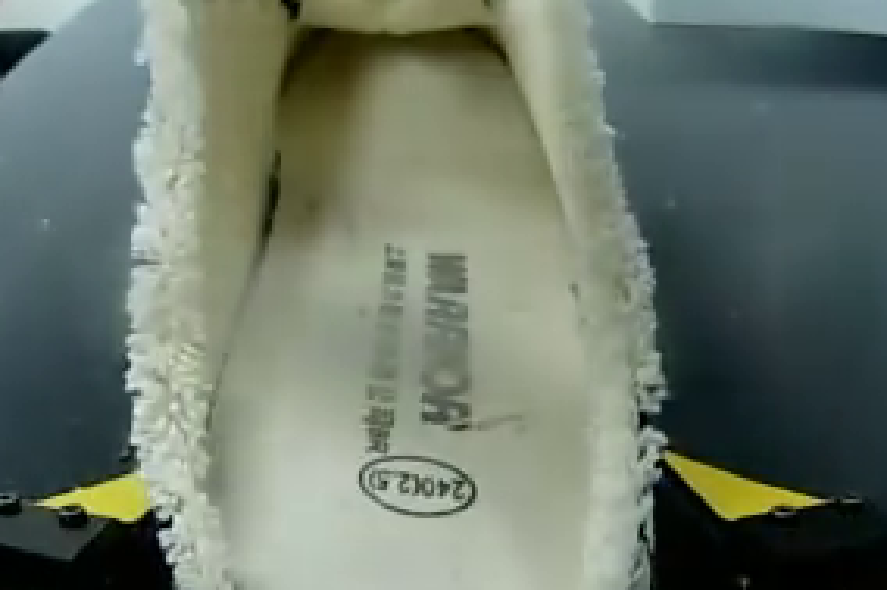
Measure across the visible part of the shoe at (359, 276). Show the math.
True size ≈ 7.5 cm
Edge pixels: (132, 276), (651, 276)
Apparent size = 651 − 132 = 519 px
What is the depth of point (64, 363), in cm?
15.2
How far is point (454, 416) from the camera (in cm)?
10.7
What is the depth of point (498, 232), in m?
0.15
